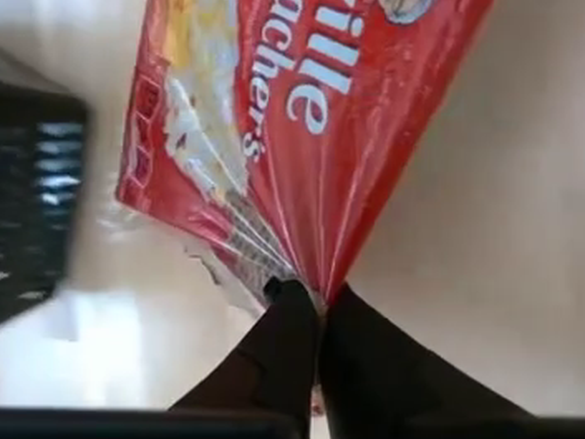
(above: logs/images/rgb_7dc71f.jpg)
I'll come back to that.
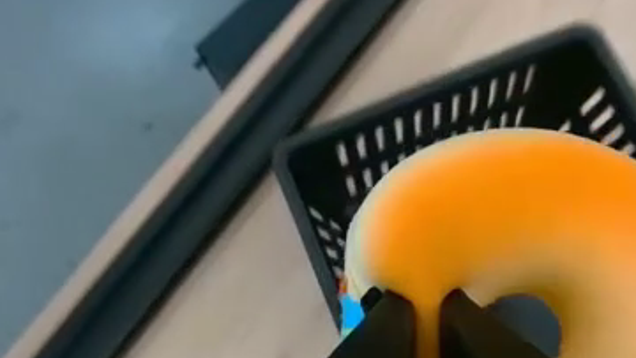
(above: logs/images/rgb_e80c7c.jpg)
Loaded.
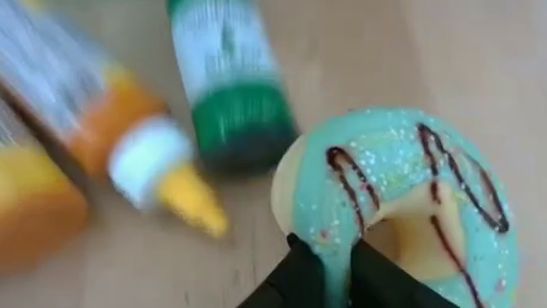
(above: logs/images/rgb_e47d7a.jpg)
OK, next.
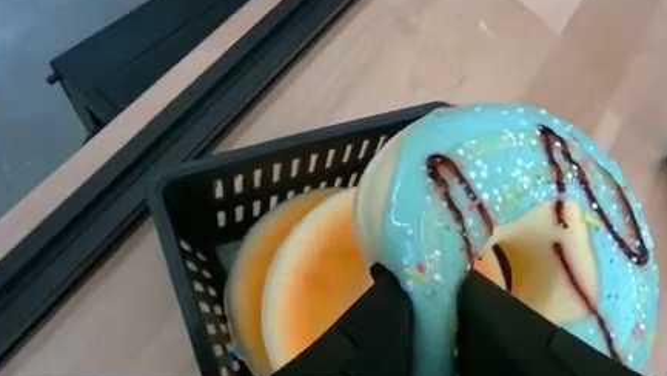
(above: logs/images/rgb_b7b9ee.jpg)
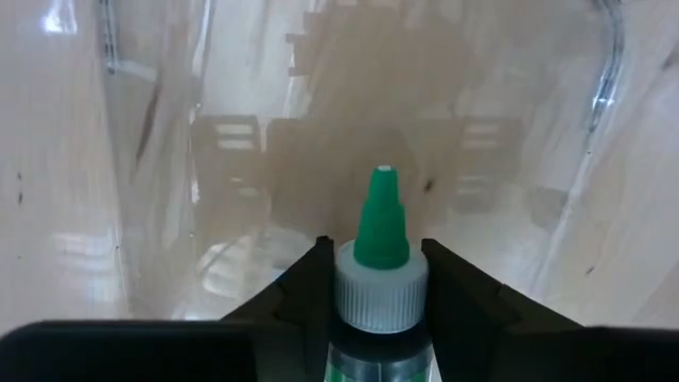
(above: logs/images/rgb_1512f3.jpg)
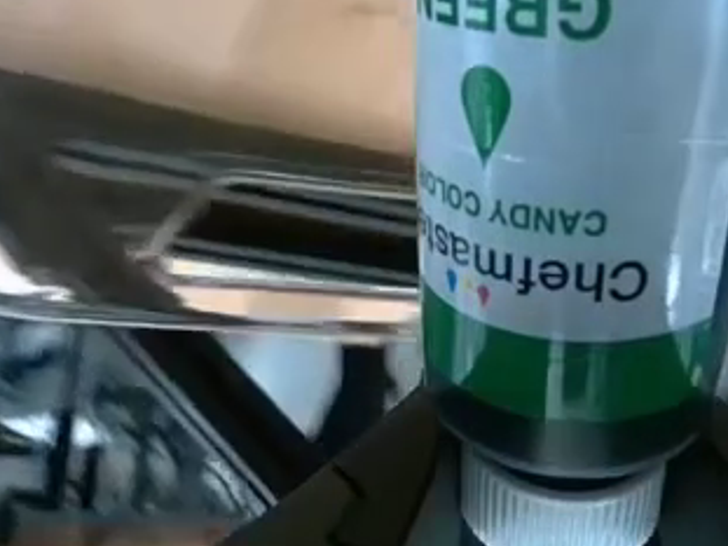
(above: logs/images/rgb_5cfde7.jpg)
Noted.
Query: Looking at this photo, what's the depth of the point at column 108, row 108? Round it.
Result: 0.27 meters
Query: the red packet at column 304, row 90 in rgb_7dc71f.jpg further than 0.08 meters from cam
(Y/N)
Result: Y
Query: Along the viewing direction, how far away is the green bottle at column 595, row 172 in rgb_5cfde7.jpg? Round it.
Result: 0.07 meters
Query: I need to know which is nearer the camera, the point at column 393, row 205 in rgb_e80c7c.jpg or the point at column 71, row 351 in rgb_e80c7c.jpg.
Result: the point at column 393, row 205 in rgb_e80c7c.jpg
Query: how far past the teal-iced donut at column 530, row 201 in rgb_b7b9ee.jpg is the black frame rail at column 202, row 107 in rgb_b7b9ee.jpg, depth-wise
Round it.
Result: 0.12 meters
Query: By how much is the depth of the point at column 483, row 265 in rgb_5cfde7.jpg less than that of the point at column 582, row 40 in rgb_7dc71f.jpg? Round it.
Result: 0.03 meters
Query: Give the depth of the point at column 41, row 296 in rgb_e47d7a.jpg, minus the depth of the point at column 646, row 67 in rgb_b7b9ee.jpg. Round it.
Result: -0.17 meters
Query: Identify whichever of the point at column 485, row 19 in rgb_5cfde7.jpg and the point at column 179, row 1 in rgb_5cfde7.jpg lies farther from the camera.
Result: the point at column 179, row 1 in rgb_5cfde7.jpg
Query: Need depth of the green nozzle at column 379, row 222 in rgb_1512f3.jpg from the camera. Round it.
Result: 0.09 meters
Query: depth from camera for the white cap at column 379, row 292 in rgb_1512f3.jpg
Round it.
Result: 0.08 meters
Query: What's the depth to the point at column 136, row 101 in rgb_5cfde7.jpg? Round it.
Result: 0.27 meters
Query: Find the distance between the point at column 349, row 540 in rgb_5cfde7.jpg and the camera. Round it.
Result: 0.06 meters
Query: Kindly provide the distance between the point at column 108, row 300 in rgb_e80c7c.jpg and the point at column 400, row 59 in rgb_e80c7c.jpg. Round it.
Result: 0.15 meters
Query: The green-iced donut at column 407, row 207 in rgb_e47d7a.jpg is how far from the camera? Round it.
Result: 0.10 meters
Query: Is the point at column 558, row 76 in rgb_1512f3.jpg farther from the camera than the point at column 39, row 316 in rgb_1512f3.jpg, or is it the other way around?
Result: the point at column 39, row 316 in rgb_1512f3.jpg
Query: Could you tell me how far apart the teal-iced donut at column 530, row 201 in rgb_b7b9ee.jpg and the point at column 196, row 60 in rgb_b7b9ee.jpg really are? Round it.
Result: 0.17 meters
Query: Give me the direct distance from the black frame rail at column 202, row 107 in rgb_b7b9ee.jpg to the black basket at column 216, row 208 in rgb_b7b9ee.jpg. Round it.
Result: 0.06 meters
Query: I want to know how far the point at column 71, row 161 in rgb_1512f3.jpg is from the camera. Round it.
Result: 0.10 meters
